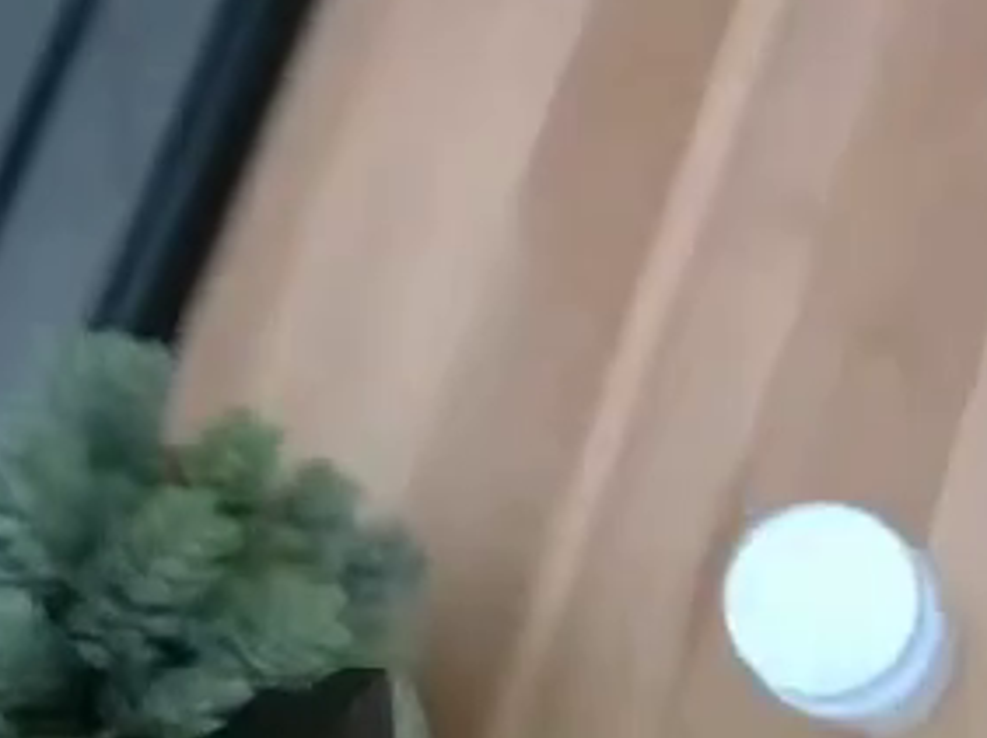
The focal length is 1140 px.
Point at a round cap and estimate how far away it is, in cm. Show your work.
Pixel: (824, 578)
Opposite edges: (726, 601), (918, 601)
Apparent span = 918 - 726 = 192 px
True span ~ 3.4 cm
Distance from the camera = focal length * true span / apparent span = 1140 * 3.4 / 192 = 20.2 cm
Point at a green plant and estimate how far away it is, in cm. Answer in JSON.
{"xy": [82, 578], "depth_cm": 19.7}
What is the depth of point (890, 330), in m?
0.29
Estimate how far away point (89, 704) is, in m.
0.20
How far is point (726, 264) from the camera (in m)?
0.31
